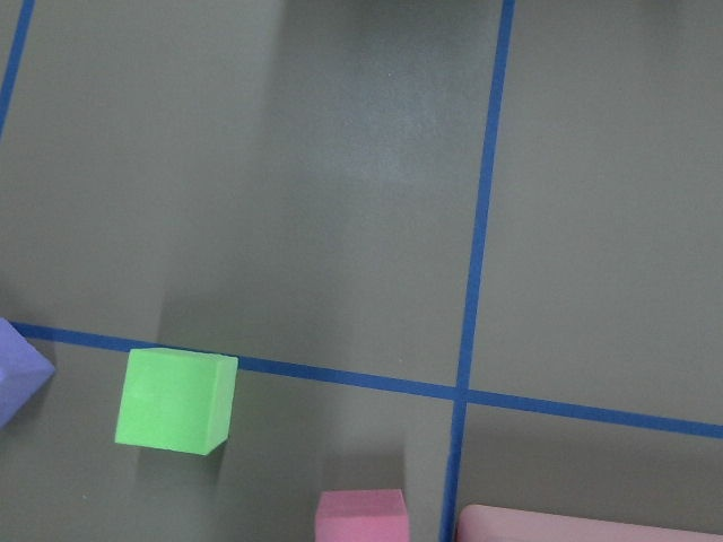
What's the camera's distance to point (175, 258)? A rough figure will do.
41 centimeters
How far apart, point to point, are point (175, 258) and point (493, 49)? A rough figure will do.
31 centimeters
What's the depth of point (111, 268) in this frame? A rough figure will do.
41 centimeters
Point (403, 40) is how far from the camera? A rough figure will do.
44 centimeters
